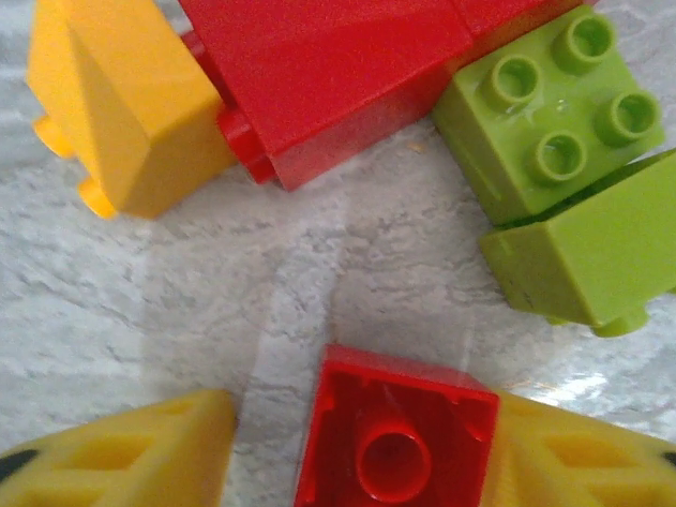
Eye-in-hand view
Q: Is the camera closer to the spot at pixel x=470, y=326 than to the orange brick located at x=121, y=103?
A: no
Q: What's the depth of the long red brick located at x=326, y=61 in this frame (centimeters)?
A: about 6.7 cm
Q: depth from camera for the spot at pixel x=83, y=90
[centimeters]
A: about 7.0 cm
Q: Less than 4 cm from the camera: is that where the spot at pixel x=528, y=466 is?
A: no
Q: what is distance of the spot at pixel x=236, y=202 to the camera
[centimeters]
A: about 9.7 cm
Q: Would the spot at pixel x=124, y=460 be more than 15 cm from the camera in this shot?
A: no
